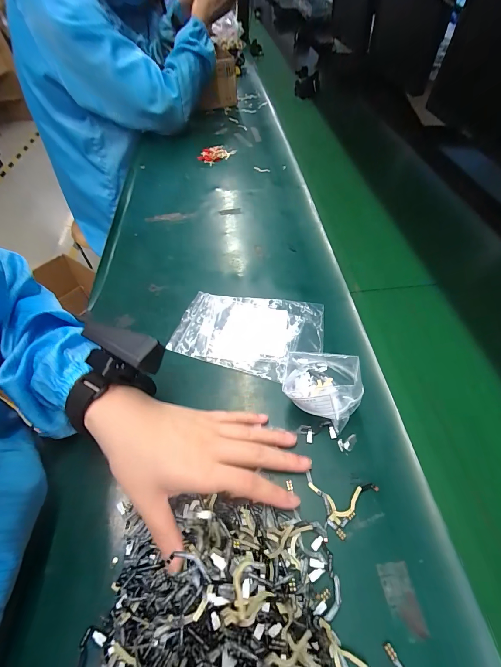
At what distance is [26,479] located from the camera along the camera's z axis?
0.744ft

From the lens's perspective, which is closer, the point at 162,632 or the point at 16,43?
the point at 162,632

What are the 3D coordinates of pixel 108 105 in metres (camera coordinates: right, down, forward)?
(-0.351, -0.564, 0.728)

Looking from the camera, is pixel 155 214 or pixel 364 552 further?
pixel 155 214

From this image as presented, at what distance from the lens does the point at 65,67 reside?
676 mm

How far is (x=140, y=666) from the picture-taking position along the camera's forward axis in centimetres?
19.7

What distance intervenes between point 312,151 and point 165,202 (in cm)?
59.1

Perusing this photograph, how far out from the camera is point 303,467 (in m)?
0.264

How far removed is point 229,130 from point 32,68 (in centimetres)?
46.8

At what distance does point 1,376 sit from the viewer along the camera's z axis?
0.798 feet

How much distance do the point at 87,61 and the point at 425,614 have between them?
1.050 meters

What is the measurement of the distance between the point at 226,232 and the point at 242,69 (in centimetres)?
98.3

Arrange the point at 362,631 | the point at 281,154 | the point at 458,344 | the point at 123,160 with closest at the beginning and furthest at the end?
the point at 362,631 → the point at 458,344 → the point at 281,154 → the point at 123,160

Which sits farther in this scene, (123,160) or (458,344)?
(123,160)

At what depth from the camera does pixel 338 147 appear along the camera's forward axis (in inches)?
35.24

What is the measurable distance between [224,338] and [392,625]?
0.931 ft

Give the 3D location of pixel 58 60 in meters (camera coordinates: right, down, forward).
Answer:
(-0.435, -0.619, 0.667)

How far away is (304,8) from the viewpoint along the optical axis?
1.638m

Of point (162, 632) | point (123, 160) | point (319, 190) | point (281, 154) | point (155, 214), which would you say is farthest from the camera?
point (319, 190)

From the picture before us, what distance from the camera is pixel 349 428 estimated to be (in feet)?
0.958

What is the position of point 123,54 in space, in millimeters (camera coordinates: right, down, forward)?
(-277, -609, 641)

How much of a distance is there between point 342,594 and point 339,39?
158.0 centimetres

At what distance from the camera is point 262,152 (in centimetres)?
65.7
